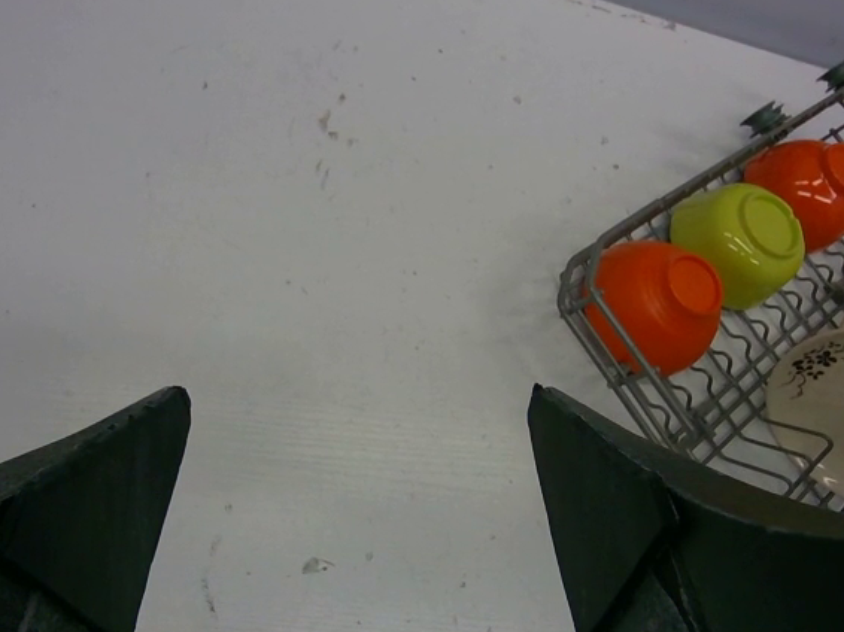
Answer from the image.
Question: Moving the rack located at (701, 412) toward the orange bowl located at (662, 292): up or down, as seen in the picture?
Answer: up

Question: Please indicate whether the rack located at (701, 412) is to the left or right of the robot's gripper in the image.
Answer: right

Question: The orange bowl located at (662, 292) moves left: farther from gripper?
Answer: No.

